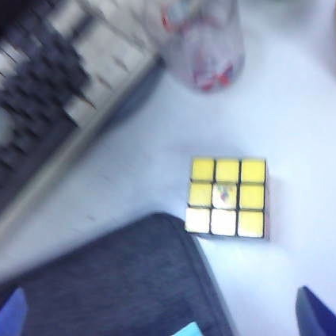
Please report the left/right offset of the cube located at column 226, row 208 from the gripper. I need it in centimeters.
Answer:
Close to 3.2 centimeters to the right.
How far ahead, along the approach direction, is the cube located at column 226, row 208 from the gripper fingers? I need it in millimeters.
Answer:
That'd be 142 millimeters.
